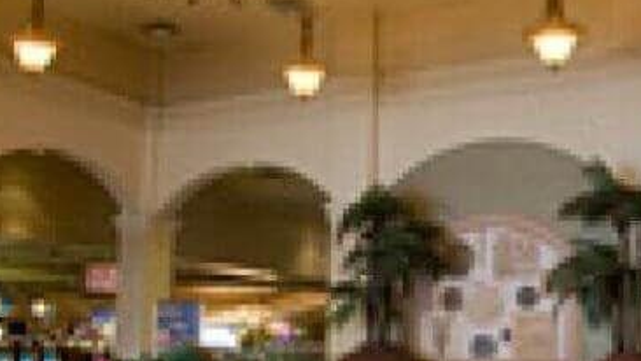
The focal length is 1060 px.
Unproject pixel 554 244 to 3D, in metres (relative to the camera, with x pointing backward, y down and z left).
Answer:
(-11.07, 0.68, -2.48)

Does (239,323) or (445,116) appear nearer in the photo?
(445,116)

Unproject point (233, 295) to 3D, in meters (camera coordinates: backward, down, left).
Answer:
(-19.75, 2.14, 1.61)

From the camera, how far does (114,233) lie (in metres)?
15.3

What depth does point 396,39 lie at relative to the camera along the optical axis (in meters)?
12.5

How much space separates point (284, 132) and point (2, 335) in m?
5.22

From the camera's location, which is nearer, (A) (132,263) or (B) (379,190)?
(B) (379,190)

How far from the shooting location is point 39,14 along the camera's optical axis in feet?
29.9

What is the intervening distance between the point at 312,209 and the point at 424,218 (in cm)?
783

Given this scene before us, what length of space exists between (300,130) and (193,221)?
5007mm

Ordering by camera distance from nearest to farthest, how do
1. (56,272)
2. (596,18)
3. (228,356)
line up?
(228,356)
(596,18)
(56,272)

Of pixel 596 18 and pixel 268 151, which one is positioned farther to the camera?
pixel 268 151

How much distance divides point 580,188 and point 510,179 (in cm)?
82

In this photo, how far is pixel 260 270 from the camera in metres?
18.9

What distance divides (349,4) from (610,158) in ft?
11.5

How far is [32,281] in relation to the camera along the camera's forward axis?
16942mm

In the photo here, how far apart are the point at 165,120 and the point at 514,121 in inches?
194

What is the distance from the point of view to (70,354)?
50.0ft

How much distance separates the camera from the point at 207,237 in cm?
1774

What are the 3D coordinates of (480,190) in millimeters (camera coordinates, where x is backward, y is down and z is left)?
(-11657, 107, -1782)

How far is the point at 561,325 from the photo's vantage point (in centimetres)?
1086

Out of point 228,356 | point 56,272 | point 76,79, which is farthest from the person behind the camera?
point 56,272

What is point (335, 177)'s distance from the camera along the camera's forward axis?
1256cm
